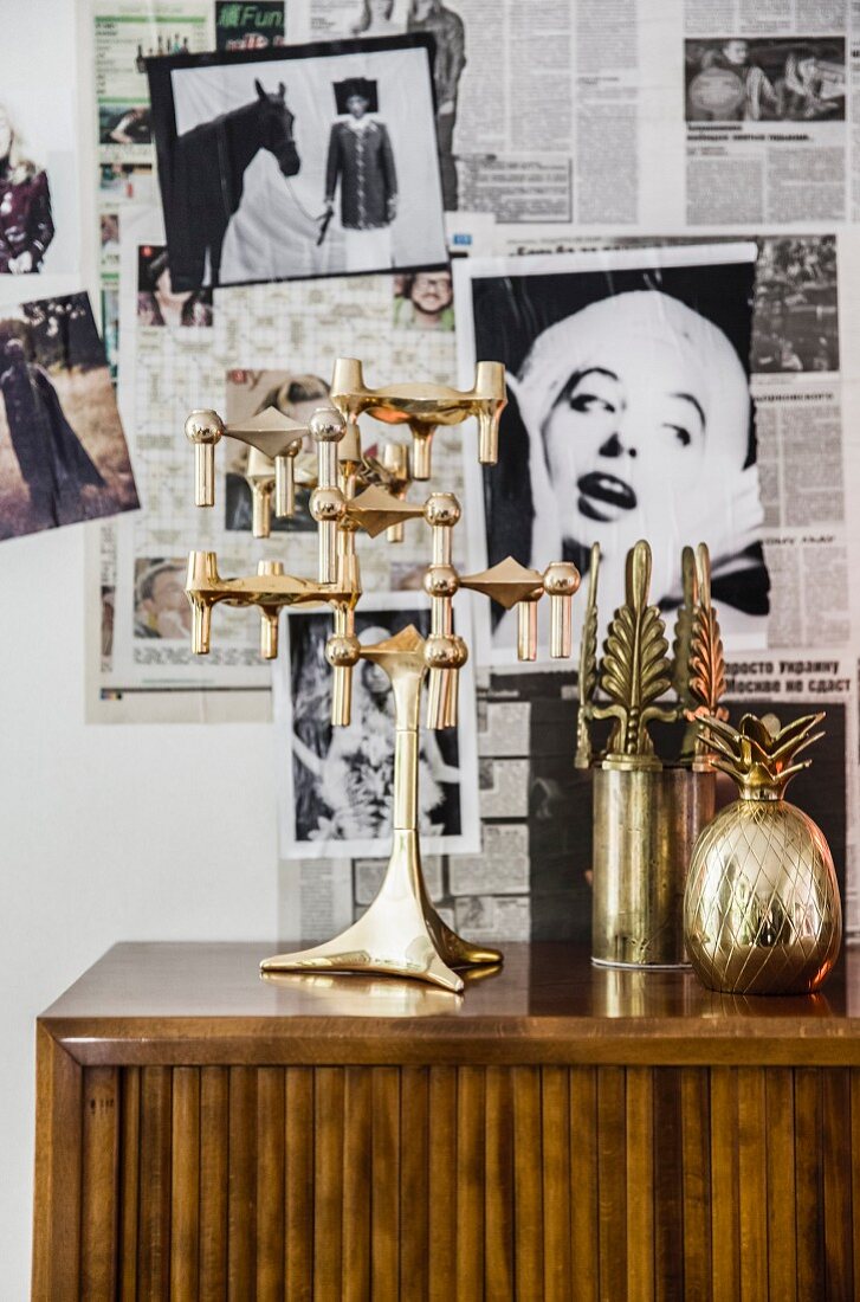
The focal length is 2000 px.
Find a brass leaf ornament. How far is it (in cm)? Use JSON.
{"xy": [587, 668], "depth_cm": 129.0}
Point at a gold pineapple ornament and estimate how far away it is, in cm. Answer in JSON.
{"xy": [763, 870], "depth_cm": 116.4}
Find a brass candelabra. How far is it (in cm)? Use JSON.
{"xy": [400, 655], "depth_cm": 123.3}
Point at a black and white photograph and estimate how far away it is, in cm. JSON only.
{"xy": [618, 419], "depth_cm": 139.3}
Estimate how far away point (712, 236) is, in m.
1.398
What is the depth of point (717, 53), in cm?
140.4
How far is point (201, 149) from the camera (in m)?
1.399
